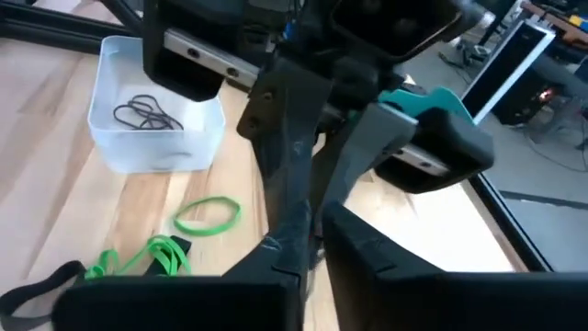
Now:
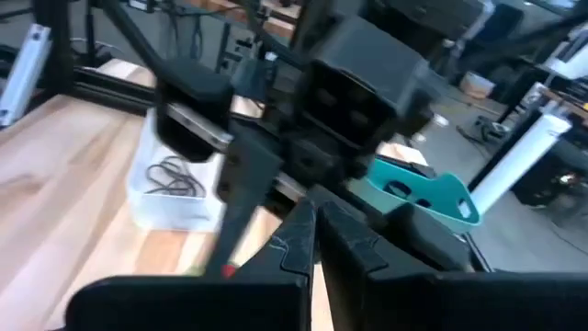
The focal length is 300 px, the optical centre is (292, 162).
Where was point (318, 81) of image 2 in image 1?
moved
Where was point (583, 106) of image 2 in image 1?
[567, 18]
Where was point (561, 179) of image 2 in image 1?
[540, 96]
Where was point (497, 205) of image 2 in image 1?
[479, 128]
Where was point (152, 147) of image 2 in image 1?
[116, 87]
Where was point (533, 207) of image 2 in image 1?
[513, 126]
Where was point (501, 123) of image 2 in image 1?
[482, 45]
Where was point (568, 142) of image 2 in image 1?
[548, 58]
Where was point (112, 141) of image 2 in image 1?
[67, 84]
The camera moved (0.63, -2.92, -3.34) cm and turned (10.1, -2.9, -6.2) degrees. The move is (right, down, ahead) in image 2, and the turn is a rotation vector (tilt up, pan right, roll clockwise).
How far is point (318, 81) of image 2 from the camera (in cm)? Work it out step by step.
Same point in image 1: it moved, so can't triangulate
Depth ≈ 13.7 cm
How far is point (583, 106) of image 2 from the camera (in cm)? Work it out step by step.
Same point in image 1: (567, 18)
Lens distortion: small
Without the rotation = (567, 18) rotated by (-10.1, 2.9, 6.2) degrees = (590, 103)
Parallax in x = 590 - 583 = 7 px, too small to triangulate
Depth ≈ 268.3 cm
